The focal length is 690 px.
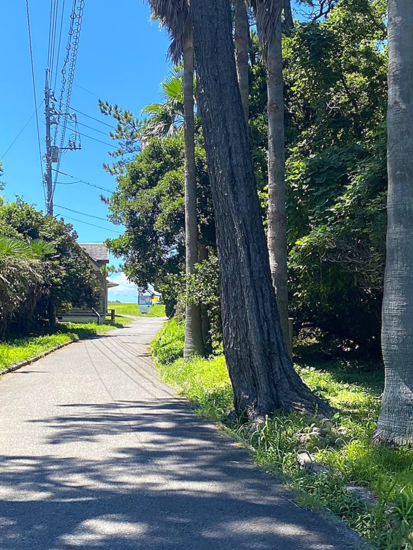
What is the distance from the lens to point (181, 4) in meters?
15.7

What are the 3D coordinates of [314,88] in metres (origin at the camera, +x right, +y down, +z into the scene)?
(1.91, -3.35, 12.62)

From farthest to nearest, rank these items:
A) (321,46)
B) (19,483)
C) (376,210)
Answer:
1. (321,46)
2. (376,210)
3. (19,483)

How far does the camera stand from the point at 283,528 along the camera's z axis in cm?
521

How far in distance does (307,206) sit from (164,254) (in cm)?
1215

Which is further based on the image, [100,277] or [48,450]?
[100,277]

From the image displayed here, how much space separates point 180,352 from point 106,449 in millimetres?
11821

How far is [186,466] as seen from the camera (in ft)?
23.3

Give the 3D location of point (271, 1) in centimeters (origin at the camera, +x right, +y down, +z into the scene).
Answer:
(99, -424, 1082)

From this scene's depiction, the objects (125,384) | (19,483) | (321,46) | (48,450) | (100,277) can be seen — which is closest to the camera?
(19,483)

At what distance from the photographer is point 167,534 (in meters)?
5.01

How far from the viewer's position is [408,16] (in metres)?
7.03

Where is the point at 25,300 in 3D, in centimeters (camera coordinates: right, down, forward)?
(-691, 99, 2591)

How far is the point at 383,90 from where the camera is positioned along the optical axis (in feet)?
40.7

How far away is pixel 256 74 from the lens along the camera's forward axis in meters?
17.3

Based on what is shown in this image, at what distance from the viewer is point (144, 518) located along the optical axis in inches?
211

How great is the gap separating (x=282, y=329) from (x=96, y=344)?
21022mm

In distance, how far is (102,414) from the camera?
1012cm

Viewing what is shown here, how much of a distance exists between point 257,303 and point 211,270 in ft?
23.5

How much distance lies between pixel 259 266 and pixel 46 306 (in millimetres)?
24446

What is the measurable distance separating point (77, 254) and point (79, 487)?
3154cm

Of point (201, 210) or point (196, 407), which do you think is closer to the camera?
point (196, 407)

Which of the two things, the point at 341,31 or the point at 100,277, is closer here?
the point at 341,31
